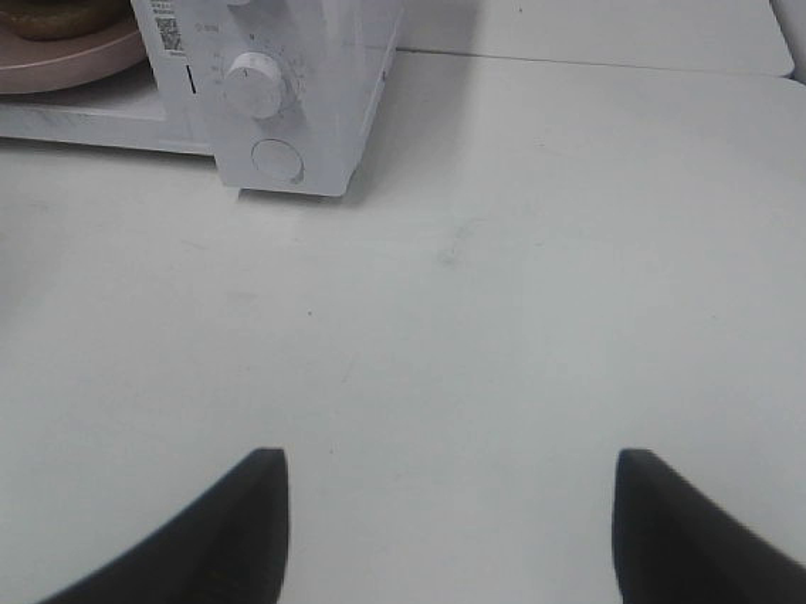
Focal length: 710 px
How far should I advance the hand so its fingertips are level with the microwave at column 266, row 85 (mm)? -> about 363 millimetres
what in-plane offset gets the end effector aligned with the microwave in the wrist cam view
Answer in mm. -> left by 108 millimetres / up by 46 millimetres
